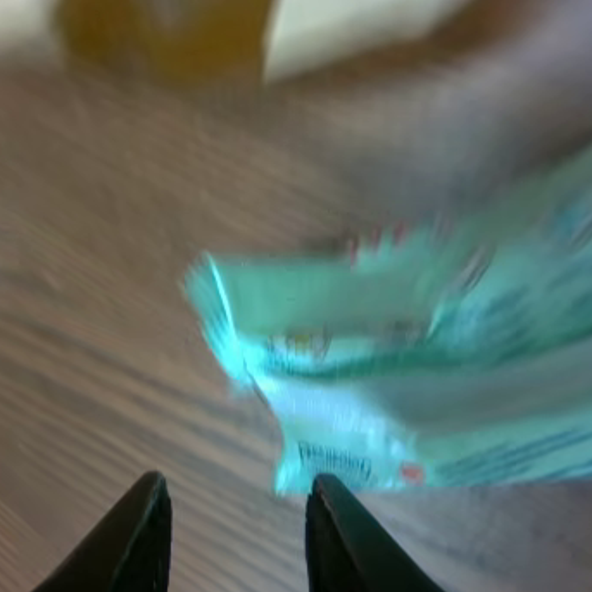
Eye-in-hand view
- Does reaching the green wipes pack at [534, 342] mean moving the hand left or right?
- Right
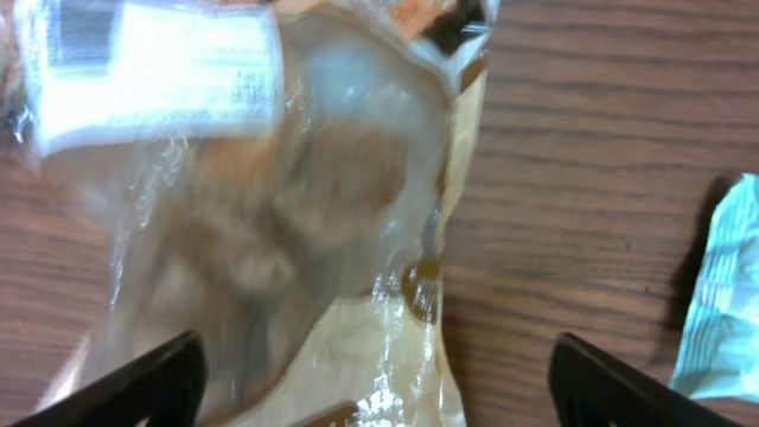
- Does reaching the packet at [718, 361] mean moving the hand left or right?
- Right
